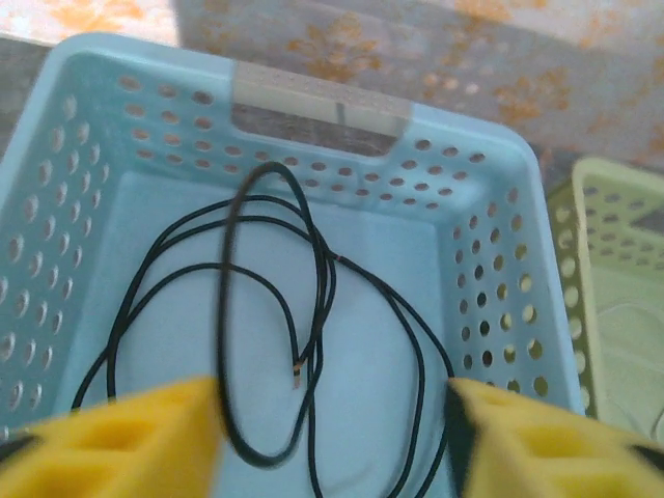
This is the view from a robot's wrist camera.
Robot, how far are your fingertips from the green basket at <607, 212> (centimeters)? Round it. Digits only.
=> 21
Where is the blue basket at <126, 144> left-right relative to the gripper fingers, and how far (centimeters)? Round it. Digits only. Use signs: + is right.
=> -10
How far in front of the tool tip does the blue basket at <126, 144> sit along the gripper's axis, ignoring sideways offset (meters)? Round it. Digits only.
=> 0.13
